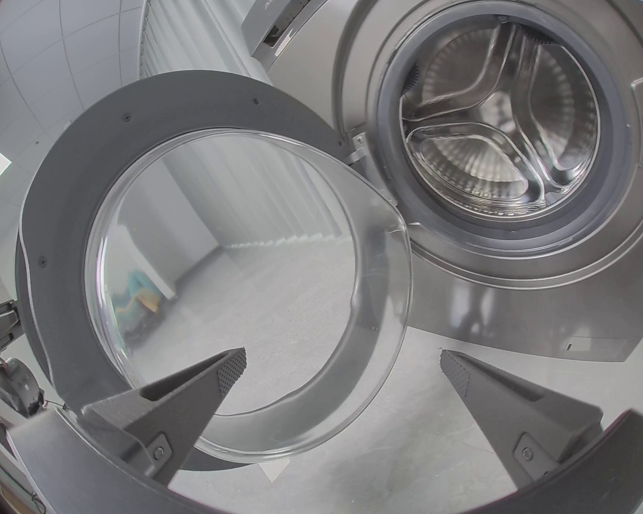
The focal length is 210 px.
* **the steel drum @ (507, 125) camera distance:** 0.30 metres
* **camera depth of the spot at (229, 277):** 1.94 metres
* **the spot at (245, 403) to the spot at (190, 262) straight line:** 3.23 metres
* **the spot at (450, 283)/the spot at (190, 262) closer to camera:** the spot at (450, 283)
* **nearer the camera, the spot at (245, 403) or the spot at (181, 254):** the spot at (245, 403)
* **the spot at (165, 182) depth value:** 2.72 metres
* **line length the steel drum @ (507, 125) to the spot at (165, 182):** 3.83 metres
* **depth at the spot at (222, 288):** 1.78 metres
